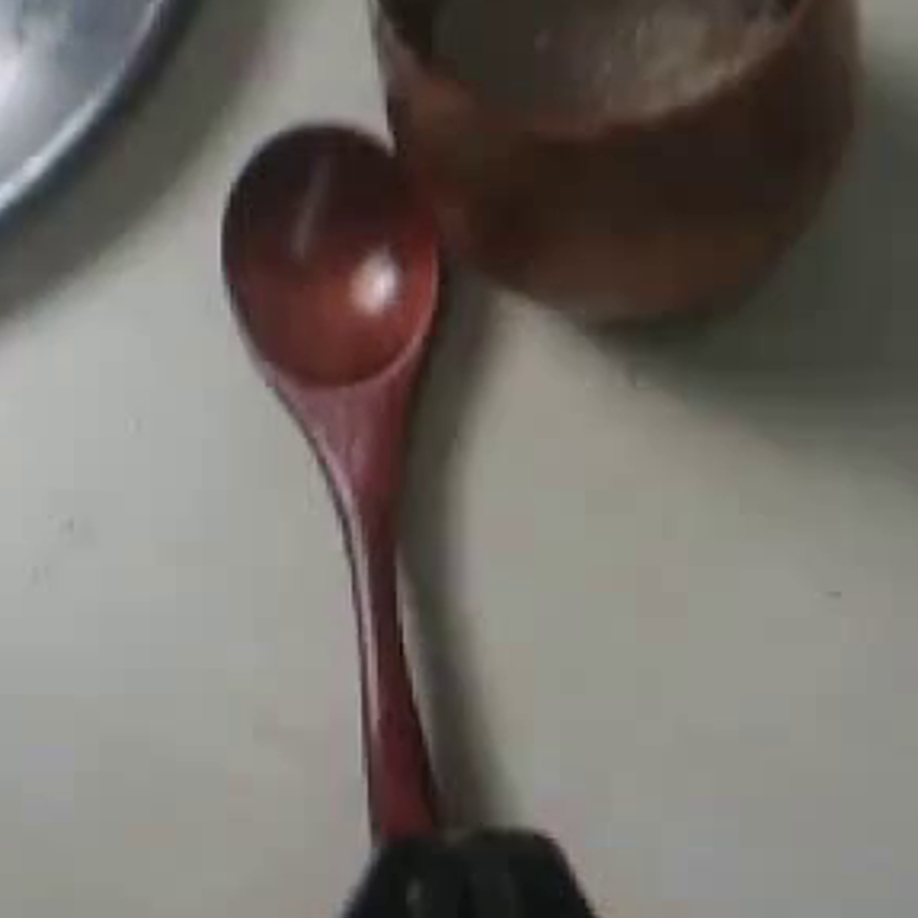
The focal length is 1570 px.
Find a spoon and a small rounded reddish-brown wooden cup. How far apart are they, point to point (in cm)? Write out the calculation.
Spoon: pixel (331, 247), depth ≈ 27.9 cm
Small rounded reddish-brown wooden cup: pixel (644, 215), depth ≈ 22.4 cm
Gap in the image plane ≈ 5.0 cm
Depth gap = 27.9 − 22.4 = 5.5 cm
Total distance = √(gap in the image plane² + depth gap²) = √(5.0² + 5.5²) = 7.4 cm
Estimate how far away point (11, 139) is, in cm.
30.4
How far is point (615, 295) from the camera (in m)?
0.244
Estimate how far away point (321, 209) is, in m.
0.279
